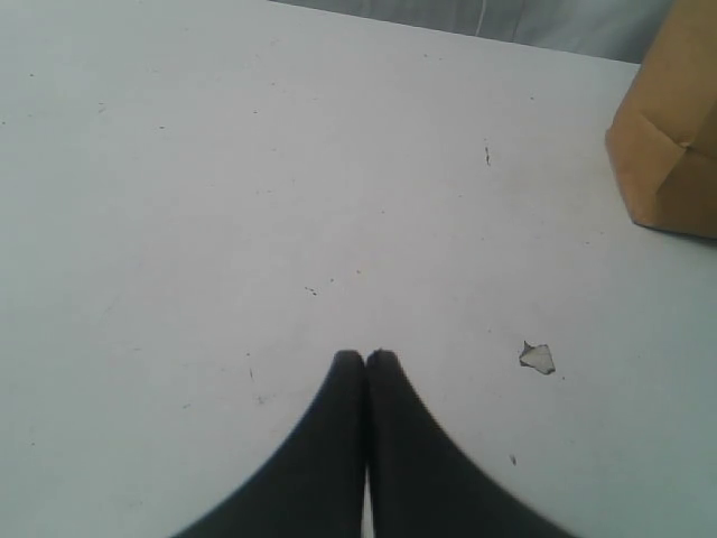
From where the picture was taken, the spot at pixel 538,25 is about 74.1 cm away.
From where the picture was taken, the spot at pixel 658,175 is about 39.7 cm away.
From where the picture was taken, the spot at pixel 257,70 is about 52.6 cm away.
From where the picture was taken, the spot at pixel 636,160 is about 42.8 cm away.
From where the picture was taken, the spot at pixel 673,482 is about 27.4 cm away.
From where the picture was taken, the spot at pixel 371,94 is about 52.0 cm away.
